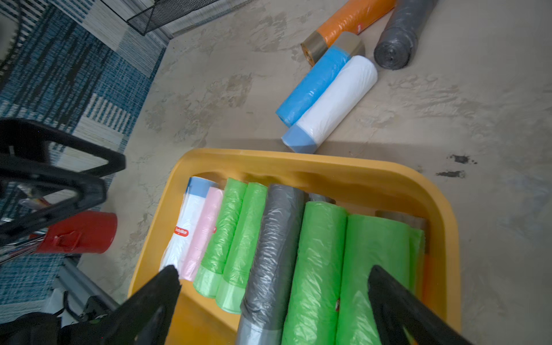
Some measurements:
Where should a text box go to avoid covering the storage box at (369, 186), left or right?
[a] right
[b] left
b
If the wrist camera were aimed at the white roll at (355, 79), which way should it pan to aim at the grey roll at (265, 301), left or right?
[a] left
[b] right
a
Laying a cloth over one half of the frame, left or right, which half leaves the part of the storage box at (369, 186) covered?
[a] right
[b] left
a
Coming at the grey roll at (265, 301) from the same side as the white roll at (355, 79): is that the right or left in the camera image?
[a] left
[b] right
b
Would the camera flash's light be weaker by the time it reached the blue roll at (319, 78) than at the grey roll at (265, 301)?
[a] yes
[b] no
a
